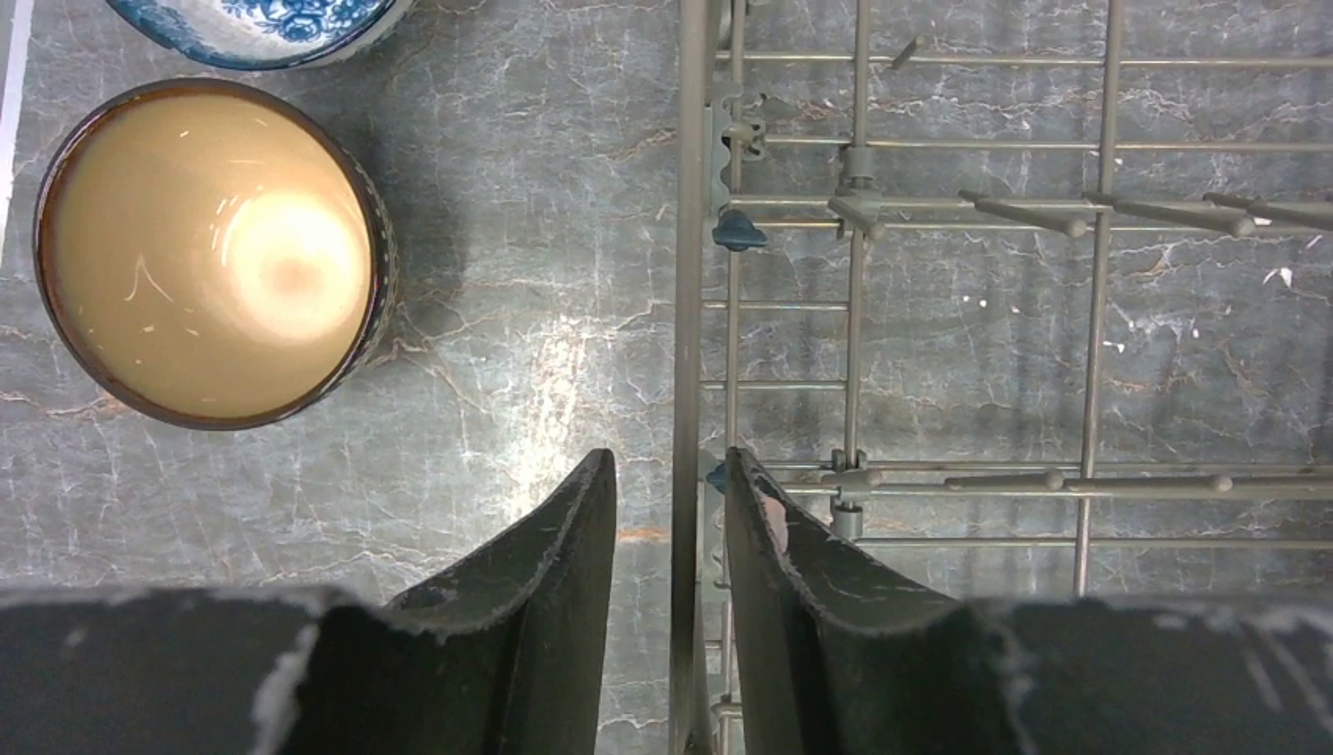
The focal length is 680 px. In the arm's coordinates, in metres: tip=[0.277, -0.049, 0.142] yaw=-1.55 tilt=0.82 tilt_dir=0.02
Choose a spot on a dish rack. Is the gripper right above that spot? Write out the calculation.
Dish rack: pixel (687, 236)
Spot straight below the gripper: (668, 464)
Error right in the picture ≈ 0.004 m
Error up in the picture ≈ 0.045 m
Picture right, in the arm's axes = (cos(yaw), sin(yaw)) = (cos(-1.55), sin(-1.55)) = (0.021, -1.000)
Picture up, in the arm's axes = (-sin(yaw), cos(yaw)) = (1.000, 0.021)
Move = error right × picture right + error up × picture up = 0.004 × (0.021, -1.000) + 0.045 × (1.000, 0.021) = (0.045, -0.003) m
Target = tip + move = (0.277, -0.049) + (0.045, -0.003) = (0.322, -0.052) m
Length of the move = √(0.045² + (-0.003)²) = 0.045 m
Lined up (within 0.02 m)? 0.045 ≥ 0.02, so no
